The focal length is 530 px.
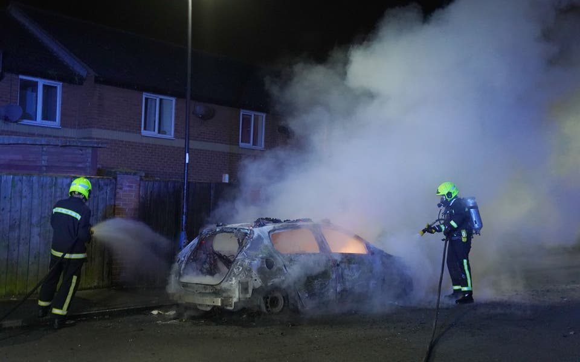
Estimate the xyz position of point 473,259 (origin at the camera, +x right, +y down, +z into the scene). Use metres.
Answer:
(4.15, 1.78, 11.87)

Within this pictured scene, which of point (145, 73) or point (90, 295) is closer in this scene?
point (90, 295)

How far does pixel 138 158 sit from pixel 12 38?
4718mm

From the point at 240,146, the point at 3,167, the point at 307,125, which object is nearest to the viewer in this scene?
the point at 3,167

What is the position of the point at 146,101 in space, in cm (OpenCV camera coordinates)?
(-443, -247, 1623)

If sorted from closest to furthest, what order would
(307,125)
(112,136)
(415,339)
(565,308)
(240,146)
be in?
1. (415,339)
2. (565,308)
3. (307,125)
4. (112,136)
5. (240,146)

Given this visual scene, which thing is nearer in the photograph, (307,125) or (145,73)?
(307,125)

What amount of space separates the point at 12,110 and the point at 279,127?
28.7 feet

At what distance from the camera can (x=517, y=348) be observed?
559cm

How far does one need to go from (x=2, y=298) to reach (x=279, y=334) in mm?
4861

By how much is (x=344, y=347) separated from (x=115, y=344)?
2530 mm

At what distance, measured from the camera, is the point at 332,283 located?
7.17m

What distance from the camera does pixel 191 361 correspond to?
519 centimetres

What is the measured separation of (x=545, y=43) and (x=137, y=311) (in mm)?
8963

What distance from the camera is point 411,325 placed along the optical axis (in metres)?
6.68

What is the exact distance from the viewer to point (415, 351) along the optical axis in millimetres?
5539

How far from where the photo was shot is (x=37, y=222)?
8.78 meters

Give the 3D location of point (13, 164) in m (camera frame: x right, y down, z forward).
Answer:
(-5.34, -0.32, 10.16)

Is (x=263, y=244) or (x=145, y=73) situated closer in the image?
(x=263, y=244)

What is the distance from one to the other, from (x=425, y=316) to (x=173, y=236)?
5387 millimetres

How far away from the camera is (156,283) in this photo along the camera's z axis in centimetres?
1012

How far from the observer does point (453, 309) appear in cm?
766

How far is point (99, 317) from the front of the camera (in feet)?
24.4
